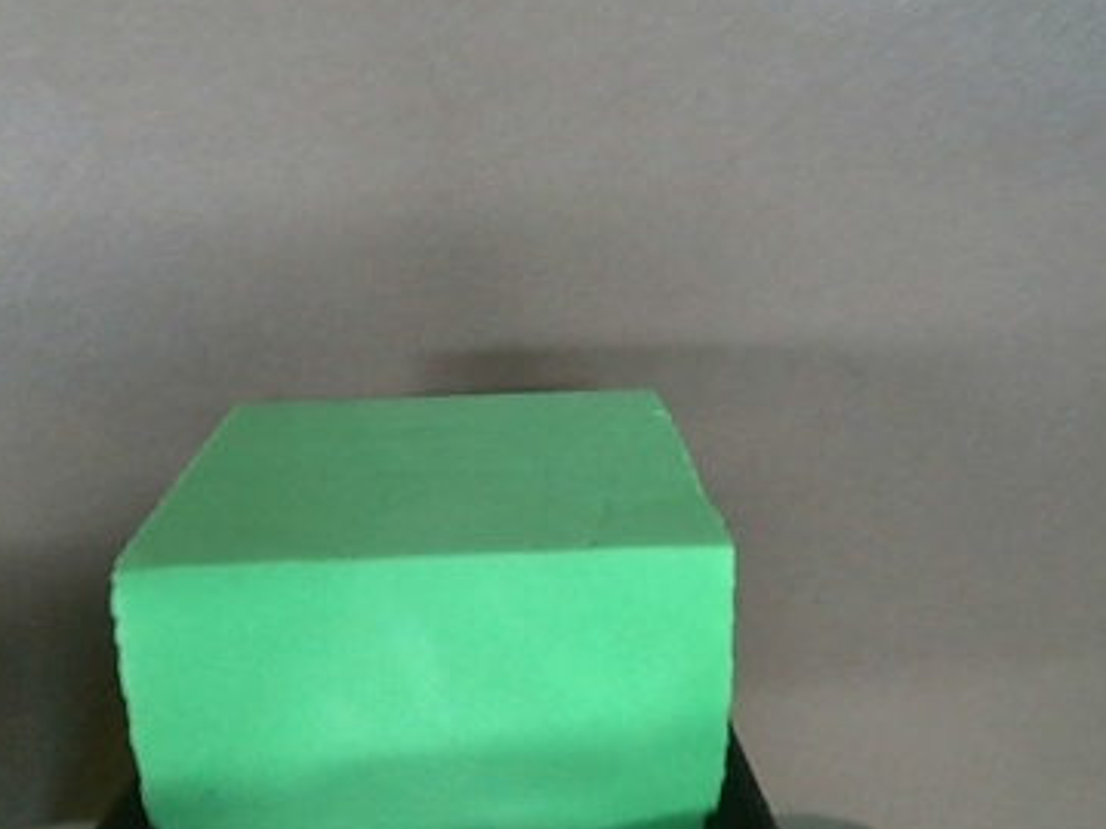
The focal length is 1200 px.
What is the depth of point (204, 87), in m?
0.199
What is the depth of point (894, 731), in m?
0.213
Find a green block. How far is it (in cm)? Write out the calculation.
Location: (423, 630)
Endpoints: (130, 719), (725, 719)
Size in pixels = 725 − 130 = 595 px
True size ≈ 5.9 cm
Distance from the camera = focal length × true size ÷ size in pixels = 1200 × 5.9 ÷ 595 = 11.9 cm
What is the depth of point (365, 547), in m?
0.116
